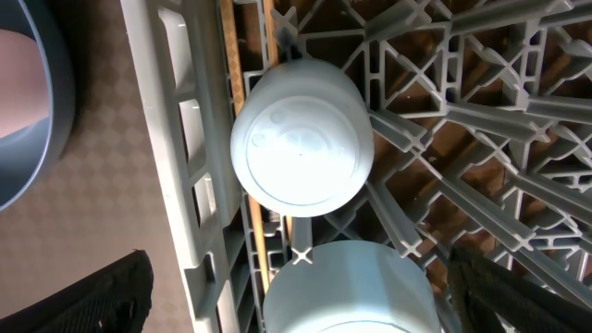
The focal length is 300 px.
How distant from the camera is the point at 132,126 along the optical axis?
0.740ft

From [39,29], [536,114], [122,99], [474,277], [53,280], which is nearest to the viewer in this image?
[474,277]

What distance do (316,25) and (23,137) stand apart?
231 mm

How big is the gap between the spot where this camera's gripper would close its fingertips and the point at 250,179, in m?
0.044

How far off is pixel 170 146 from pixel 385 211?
0.125 m

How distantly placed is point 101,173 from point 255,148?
18.3 cm

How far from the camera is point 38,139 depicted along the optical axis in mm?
222

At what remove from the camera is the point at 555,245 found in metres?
0.230

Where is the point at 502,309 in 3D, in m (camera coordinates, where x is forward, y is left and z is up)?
(0.067, -0.047, -0.033)

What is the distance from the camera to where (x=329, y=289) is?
0.557ft

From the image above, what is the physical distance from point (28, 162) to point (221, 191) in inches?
6.38

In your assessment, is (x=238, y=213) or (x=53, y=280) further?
(x=53, y=280)

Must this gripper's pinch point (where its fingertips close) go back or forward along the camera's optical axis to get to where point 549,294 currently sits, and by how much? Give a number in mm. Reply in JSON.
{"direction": "back", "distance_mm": 31}

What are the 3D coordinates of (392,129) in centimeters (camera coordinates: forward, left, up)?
(14.9, -4.9, 1.7)

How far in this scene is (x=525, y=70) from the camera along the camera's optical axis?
0.636 ft

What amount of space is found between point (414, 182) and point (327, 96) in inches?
5.90

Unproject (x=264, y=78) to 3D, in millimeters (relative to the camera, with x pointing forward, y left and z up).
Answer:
(142, 14, 41)

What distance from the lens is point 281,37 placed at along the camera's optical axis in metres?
0.184

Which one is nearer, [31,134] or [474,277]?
[474,277]

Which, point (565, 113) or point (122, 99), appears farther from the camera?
point (122, 99)

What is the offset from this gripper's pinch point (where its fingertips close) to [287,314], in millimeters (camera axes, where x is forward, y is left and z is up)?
(79, 3, -52)

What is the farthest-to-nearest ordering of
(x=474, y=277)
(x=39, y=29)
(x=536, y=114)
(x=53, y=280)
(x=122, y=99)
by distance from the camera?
(x=53, y=280) > (x=122, y=99) > (x=536, y=114) > (x=39, y=29) > (x=474, y=277)

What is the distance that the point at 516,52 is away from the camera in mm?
191

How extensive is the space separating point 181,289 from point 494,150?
10.78 inches

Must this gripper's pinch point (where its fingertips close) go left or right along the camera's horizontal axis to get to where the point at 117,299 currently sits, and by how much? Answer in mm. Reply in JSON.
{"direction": "left", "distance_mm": 48}

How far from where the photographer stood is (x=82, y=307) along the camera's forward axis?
6.8cm

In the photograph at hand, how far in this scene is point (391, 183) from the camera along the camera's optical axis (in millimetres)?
234
